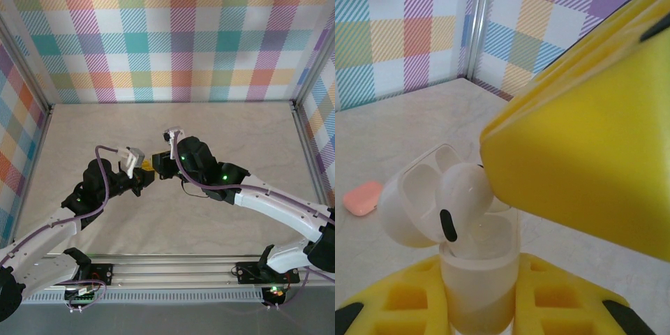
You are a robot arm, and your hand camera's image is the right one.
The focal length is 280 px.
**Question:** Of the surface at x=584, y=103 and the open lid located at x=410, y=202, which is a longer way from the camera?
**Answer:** open lid located at x=410, y=202

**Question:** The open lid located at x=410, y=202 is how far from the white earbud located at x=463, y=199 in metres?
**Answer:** 0.013

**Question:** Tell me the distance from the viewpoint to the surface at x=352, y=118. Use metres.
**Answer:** 0.545

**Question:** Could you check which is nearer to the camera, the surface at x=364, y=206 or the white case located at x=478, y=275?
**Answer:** white case located at x=478, y=275

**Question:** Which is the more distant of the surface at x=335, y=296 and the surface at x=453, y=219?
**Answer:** surface at x=335, y=296

